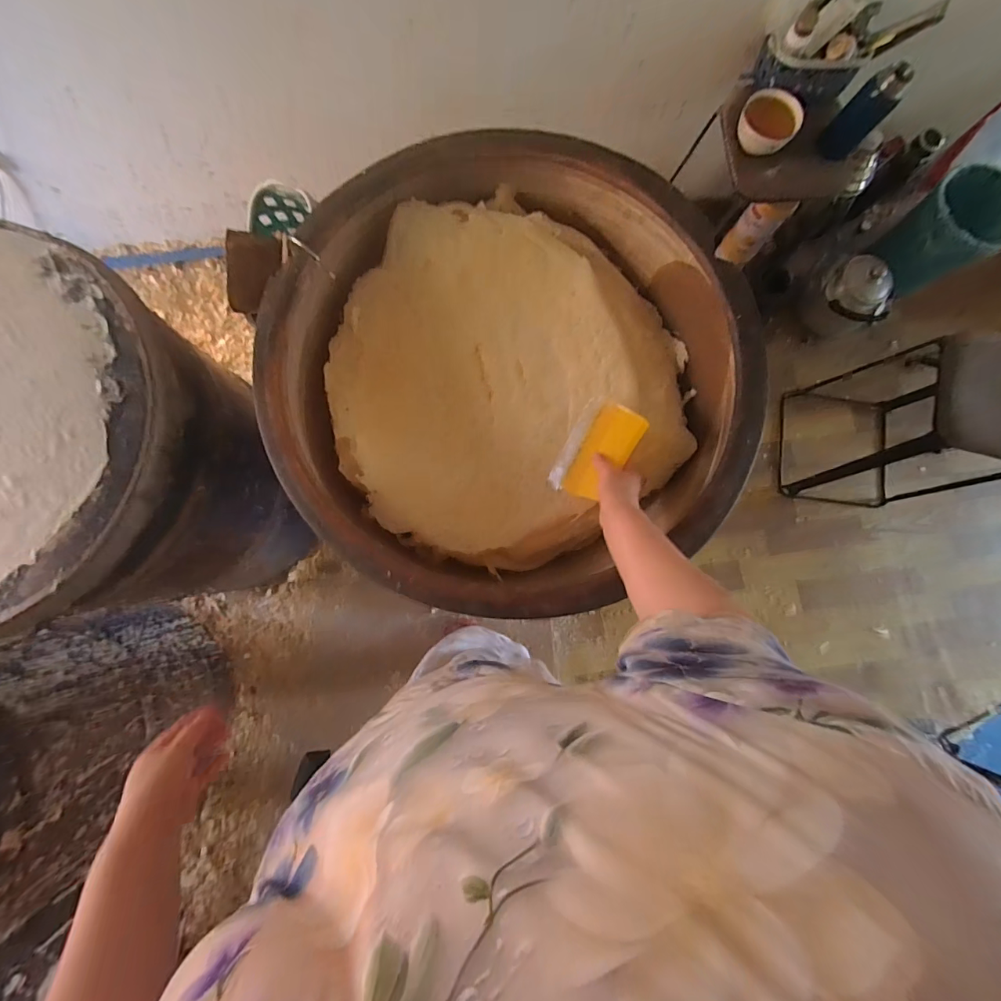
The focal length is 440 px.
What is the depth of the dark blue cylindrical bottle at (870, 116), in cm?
99.8
